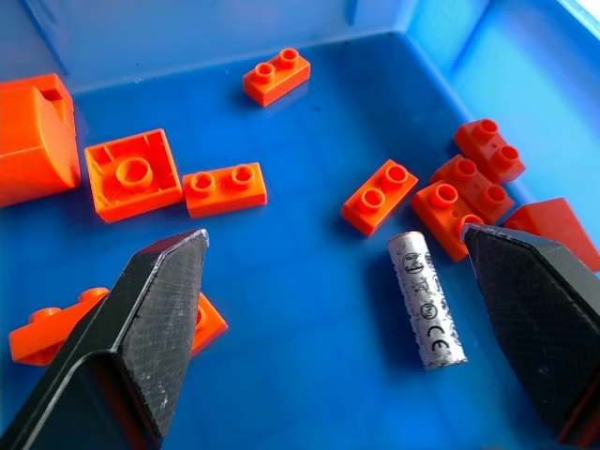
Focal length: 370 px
the battery at x=441, y=347 aperture needed ... 0.5 inches.
the battery at x=441, y=347 measured length ... 1.9 inches.
lens-to-battery at x=441, y=347 distance ... 4.7 inches.
